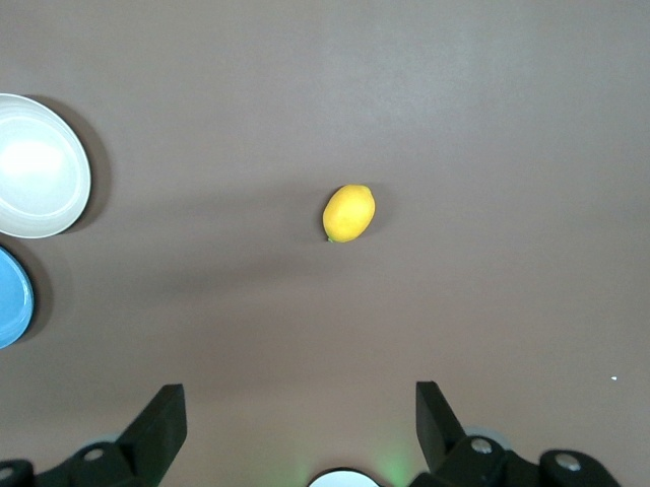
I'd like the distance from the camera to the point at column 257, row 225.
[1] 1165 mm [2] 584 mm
[2] 584 mm

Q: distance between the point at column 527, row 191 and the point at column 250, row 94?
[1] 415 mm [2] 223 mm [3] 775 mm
[1] 415 mm

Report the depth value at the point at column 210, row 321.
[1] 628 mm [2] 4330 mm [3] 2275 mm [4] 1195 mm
[1] 628 mm

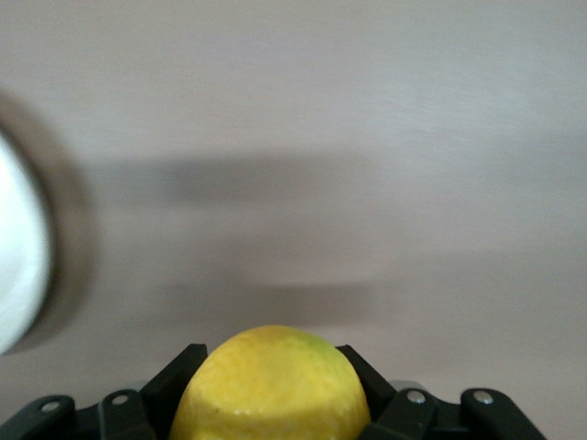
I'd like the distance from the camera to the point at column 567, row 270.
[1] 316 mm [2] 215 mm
[2] 215 mm

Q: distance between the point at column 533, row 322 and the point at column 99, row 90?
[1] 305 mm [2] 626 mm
[1] 305 mm

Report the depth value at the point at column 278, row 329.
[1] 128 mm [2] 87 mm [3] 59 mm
[1] 128 mm

